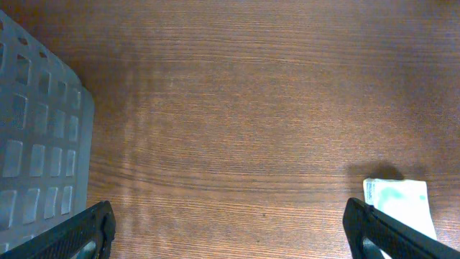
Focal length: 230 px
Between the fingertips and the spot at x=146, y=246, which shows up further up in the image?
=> the fingertips
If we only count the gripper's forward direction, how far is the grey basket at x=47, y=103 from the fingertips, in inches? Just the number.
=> 5.3
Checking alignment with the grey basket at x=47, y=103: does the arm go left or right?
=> left
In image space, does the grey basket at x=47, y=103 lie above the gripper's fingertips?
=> yes
